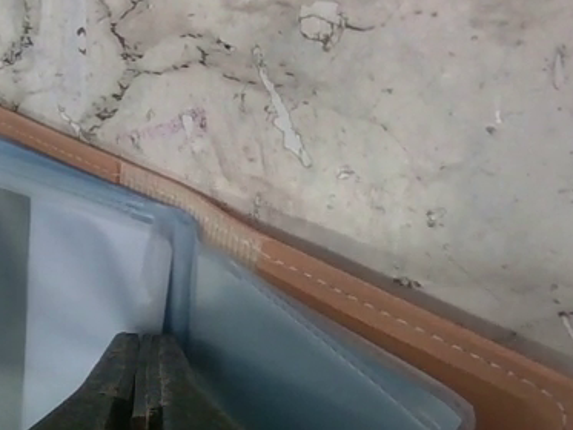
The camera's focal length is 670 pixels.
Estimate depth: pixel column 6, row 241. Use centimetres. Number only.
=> 16.1
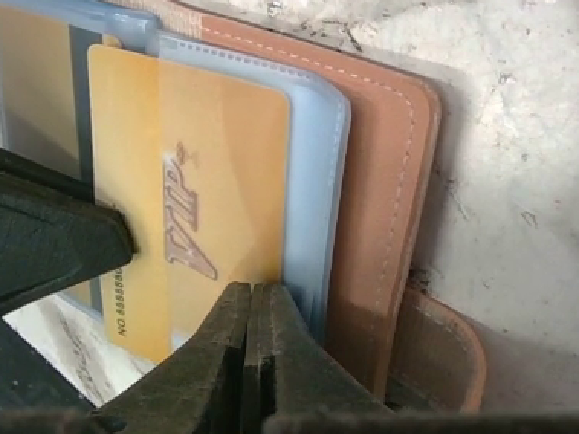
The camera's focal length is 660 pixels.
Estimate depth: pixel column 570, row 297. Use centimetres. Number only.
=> 10.6
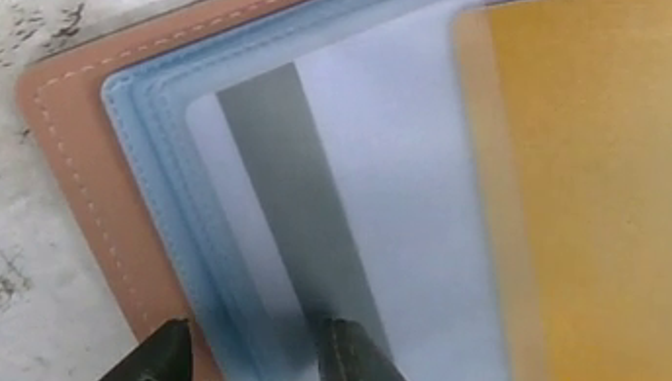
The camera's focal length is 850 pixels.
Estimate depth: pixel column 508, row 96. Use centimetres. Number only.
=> 14.0
